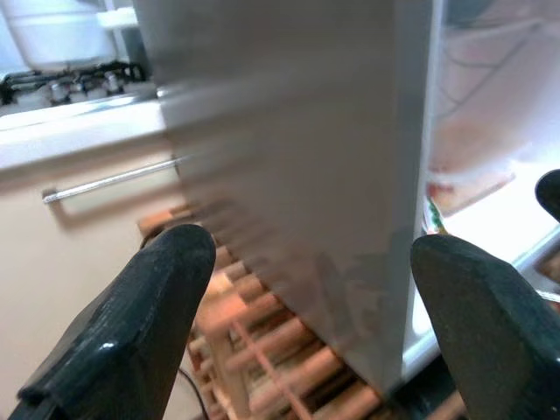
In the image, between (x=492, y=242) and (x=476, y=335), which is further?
(x=492, y=242)

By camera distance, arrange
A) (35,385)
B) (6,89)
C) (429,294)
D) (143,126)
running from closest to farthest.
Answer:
(35,385) → (429,294) → (143,126) → (6,89)

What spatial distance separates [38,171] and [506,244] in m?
0.578

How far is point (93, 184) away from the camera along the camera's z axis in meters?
0.503

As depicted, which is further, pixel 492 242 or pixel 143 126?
pixel 143 126

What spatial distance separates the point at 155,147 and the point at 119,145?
5.0 centimetres

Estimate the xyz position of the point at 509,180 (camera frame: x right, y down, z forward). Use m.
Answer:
(0.314, -0.040, 0.487)

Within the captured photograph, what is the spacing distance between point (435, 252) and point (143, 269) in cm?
6.9

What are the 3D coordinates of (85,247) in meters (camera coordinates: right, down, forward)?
(-0.296, 0.056, 0.530)

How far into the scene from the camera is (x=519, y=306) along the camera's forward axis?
0.212 feet

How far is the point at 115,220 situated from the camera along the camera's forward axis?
0.540m

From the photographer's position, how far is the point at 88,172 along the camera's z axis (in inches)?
19.50

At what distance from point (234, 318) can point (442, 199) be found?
280mm

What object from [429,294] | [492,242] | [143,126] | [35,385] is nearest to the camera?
[35,385]

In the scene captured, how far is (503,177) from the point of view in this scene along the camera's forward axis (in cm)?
46.9

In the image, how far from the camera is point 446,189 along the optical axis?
1.368 feet

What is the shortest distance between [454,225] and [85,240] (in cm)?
51.3

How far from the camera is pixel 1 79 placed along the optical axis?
30.18 inches

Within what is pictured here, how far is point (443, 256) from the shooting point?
0.277ft

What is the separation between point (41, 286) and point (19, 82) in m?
0.525

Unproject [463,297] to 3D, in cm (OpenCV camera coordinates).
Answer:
(3.9, 1.9, 7.7)

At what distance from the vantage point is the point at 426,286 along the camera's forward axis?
96 millimetres

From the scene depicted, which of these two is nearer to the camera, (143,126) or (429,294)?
(429,294)
